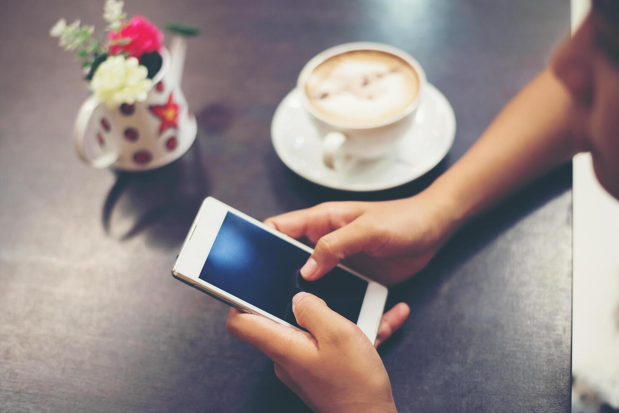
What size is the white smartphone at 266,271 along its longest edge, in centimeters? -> 13.8 cm
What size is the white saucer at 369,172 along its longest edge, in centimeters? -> 14.3 cm
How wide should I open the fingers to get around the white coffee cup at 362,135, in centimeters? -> 9.9 cm
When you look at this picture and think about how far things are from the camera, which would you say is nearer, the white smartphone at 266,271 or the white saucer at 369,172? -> the white smartphone
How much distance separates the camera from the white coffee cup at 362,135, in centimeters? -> 44.4 cm
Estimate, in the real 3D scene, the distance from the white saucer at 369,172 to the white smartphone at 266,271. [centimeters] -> 12.8 cm
